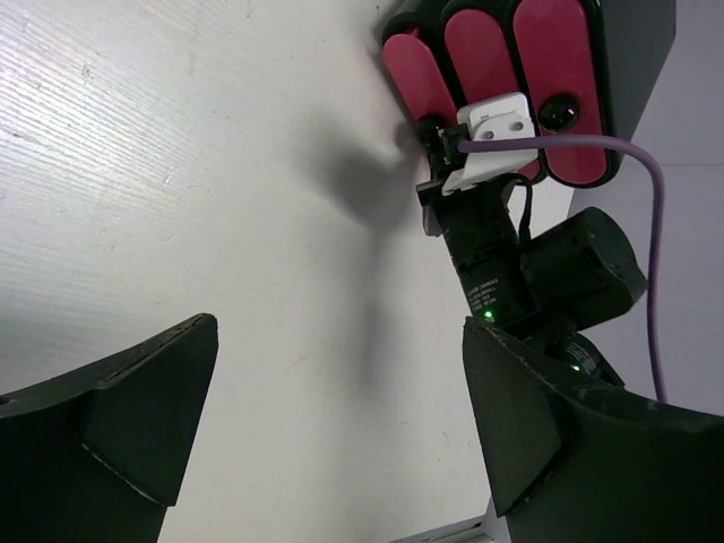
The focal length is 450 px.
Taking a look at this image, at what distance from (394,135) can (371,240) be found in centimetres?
10.7

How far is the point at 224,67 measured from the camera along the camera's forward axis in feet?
0.998

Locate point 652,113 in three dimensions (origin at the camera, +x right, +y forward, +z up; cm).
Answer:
(47.0, 69.1, 25.5)

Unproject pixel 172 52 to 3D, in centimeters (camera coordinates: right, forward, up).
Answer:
(-11.5, 27.8, 14.1)

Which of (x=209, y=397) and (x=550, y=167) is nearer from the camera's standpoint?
(x=209, y=397)

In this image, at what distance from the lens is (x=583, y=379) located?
0.091 m

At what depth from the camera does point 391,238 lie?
1.527ft

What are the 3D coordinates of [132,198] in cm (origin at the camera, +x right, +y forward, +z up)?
(-13.8, 27.6, 4.8)

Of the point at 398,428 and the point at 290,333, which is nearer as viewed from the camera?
the point at 290,333

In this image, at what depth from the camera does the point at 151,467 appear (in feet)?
0.339

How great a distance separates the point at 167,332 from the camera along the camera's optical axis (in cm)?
12.5

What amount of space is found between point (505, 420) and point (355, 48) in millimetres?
366

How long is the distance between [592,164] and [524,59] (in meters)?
0.110

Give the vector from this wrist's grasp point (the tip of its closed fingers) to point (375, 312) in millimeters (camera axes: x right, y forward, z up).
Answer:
(28, 317, -22)

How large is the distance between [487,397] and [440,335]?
0.456 m

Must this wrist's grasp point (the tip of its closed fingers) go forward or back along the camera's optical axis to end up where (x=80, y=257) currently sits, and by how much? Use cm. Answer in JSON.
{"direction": "forward", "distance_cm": 11.1}

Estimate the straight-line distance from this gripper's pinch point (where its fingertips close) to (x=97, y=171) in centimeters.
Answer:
19.9

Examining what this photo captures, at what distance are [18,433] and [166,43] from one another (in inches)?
10.98

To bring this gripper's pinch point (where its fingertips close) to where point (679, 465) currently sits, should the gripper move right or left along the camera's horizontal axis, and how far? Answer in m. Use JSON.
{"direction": "right", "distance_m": 0.043}

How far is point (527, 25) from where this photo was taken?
0.312 meters

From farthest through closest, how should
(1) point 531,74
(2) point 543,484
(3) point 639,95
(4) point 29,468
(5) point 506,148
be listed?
(3) point 639,95, (1) point 531,74, (5) point 506,148, (2) point 543,484, (4) point 29,468

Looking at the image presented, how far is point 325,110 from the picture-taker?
14.72 inches

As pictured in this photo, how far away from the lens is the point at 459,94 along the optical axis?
0.403 metres

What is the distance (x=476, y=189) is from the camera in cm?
35.4

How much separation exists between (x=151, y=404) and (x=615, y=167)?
403mm

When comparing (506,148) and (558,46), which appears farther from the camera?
(558,46)

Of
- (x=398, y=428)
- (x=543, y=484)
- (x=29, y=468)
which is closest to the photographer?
(x=29, y=468)
